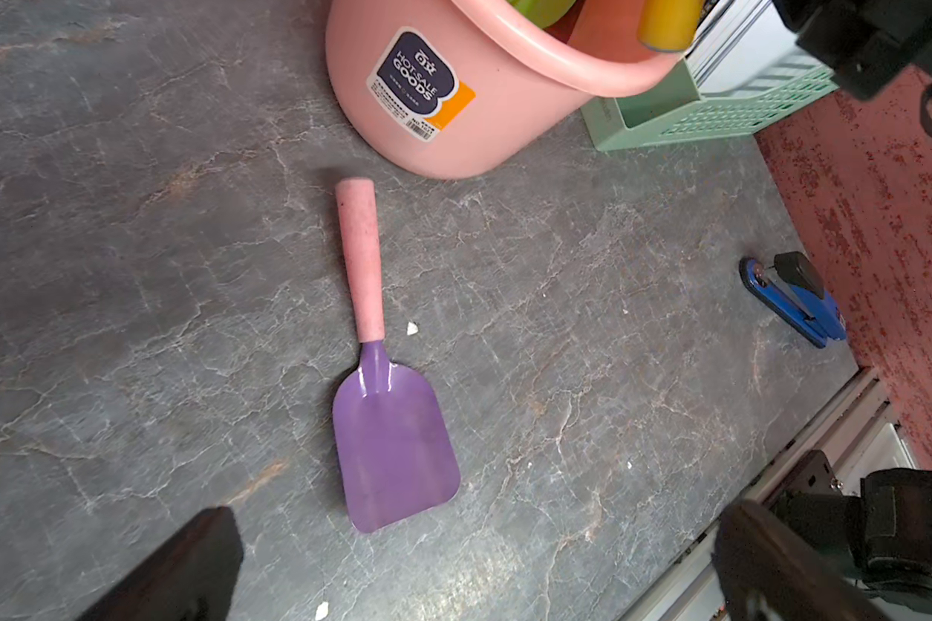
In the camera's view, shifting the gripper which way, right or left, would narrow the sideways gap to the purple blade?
left
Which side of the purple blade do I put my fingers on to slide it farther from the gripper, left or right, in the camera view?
right
